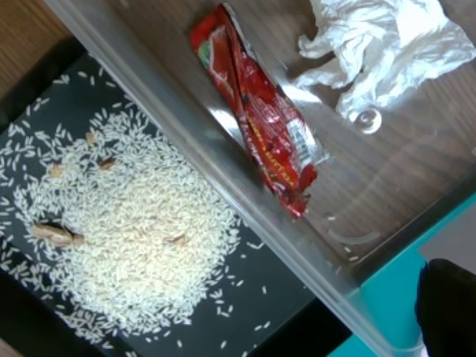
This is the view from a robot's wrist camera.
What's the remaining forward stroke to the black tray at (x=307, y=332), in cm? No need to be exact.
approximately 16cm

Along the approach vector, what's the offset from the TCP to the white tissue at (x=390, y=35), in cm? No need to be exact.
approximately 17cm

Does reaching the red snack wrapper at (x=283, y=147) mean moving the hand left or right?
right

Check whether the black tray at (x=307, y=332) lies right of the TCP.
yes

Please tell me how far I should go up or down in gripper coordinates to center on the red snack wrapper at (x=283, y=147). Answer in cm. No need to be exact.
down 7cm

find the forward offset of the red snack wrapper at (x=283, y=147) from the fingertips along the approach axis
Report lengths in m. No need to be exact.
approximately 0.18m

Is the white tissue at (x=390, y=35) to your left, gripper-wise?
no

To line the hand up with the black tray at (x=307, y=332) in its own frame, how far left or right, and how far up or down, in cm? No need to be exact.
right 7cm / down 22cm

